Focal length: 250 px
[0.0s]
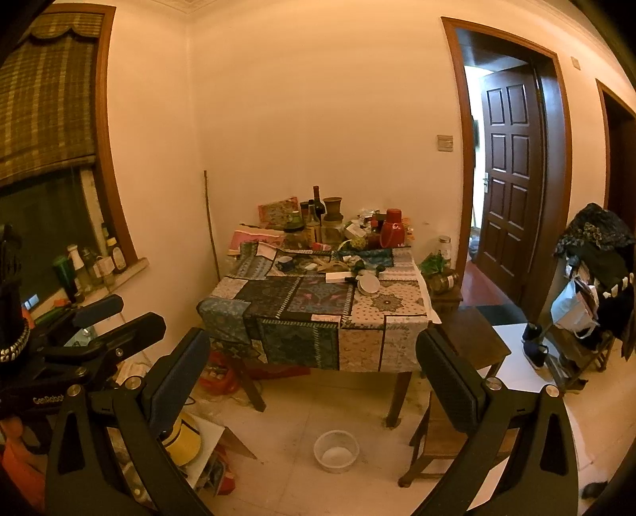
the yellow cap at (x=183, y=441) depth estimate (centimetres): 49.7
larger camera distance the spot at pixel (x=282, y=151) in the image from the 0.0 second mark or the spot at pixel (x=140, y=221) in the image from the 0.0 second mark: spot at pixel (x=282, y=151) in the image from the 0.0 second mark
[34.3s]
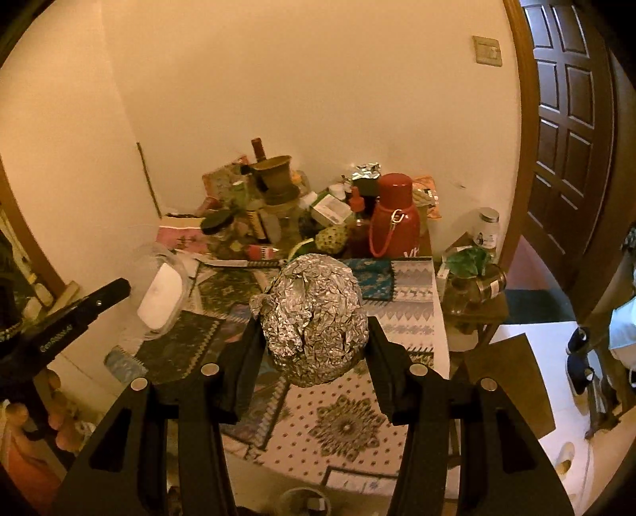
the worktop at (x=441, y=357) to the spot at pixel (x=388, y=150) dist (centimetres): 57.5
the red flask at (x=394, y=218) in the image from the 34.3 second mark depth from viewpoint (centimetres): 41.0
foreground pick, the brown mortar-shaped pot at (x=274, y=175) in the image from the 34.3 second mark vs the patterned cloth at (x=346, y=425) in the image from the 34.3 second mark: patterned cloth
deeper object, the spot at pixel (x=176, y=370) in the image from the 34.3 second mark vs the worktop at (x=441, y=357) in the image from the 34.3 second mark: spot at pixel (x=176, y=370) in the image from the 34.3 second mark
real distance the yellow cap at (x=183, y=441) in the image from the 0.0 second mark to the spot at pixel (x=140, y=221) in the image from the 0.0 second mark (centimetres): 94.8
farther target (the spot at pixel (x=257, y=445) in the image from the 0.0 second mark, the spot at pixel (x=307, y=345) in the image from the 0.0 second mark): spot at pixel (x=257, y=445) in the image from the 0.0 second mark
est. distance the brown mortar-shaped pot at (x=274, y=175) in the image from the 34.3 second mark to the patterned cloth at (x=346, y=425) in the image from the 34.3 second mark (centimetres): 48.5
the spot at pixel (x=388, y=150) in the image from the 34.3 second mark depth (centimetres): 64.2
